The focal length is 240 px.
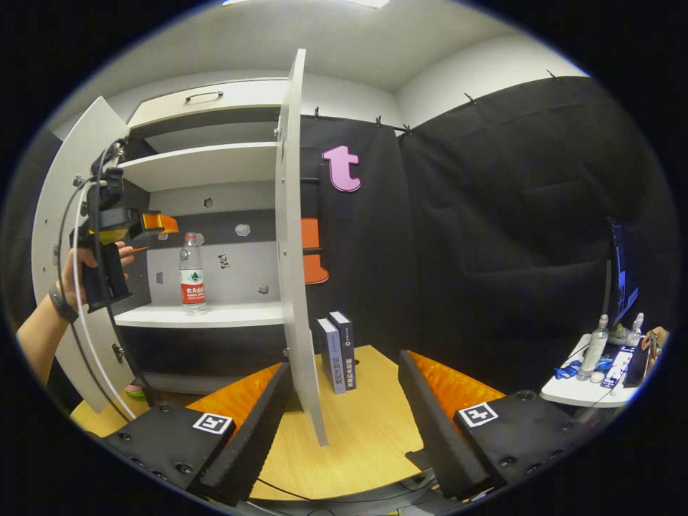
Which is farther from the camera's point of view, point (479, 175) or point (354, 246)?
point (354, 246)

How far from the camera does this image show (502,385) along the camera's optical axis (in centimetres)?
67.4

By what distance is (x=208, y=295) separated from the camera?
70.3cm

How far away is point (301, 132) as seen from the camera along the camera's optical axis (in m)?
0.981

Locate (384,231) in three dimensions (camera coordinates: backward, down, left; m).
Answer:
(-1.085, -0.143, -0.195)

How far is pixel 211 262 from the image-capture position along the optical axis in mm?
708

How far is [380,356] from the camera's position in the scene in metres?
1.014

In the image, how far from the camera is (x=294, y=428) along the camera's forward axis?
18.46 inches

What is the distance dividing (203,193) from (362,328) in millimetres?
960

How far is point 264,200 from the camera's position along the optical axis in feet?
2.495

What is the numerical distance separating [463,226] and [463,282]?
0.893 ft

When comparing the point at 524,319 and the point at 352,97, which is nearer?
the point at 524,319

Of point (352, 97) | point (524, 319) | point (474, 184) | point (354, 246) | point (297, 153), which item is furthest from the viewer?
point (352, 97)

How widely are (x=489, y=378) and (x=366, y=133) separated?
1515 millimetres

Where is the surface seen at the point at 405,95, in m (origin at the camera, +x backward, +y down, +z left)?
(-1.495, -1.631, -0.554)

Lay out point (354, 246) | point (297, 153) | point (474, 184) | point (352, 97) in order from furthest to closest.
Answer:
point (352, 97) → point (354, 246) → point (474, 184) → point (297, 153)

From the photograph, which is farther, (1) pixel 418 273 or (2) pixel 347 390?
(1) pixel 418 273

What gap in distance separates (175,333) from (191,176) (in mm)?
638

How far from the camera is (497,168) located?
0.702 metres

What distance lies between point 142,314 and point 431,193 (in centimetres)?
127.1

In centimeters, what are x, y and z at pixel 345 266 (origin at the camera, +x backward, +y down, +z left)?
(-102.8, 4.6, -0.8)

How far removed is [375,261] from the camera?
107.1 cm

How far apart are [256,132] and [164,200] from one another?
0.428m
